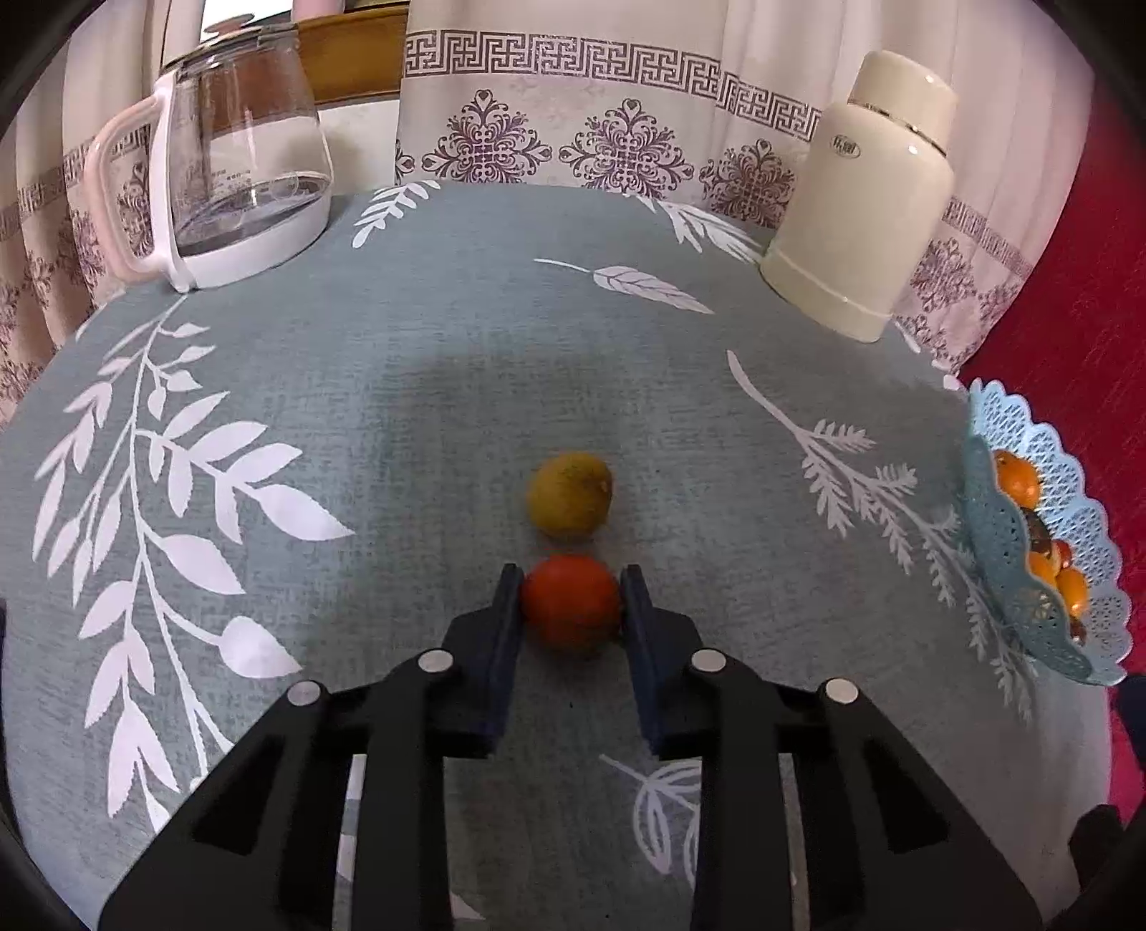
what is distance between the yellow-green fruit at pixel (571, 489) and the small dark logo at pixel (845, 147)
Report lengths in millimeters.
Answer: about 317mm
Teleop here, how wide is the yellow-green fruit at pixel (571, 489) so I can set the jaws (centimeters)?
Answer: about 2.6cm
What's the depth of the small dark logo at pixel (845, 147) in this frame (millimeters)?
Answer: about 204mm
